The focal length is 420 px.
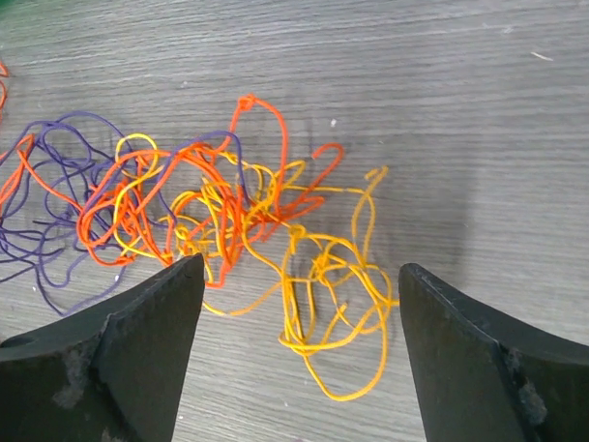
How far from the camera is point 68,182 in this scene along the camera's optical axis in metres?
0.285

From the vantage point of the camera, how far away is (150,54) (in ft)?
0.821

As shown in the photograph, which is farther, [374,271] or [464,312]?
[374,271]

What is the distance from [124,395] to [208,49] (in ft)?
0.651

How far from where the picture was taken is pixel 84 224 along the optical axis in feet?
0.827

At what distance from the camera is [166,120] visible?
0.250 m

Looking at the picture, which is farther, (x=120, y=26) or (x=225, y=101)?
(x=120, y=26)

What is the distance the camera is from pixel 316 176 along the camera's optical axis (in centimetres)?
21.8

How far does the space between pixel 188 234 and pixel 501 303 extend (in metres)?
0.170

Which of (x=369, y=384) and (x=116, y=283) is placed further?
(x=116, y=283)

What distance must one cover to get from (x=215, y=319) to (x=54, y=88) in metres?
0.188

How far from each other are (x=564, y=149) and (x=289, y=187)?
0.128 meters

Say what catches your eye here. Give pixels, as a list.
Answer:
- yellow cable [331,308]

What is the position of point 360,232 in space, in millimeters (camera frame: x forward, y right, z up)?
(211, 34, -6)

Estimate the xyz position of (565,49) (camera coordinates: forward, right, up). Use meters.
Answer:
(0.170, 0.114, 0.072)

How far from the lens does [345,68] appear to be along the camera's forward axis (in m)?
0.206

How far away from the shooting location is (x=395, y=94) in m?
0.199

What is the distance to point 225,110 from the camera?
23.4 cm
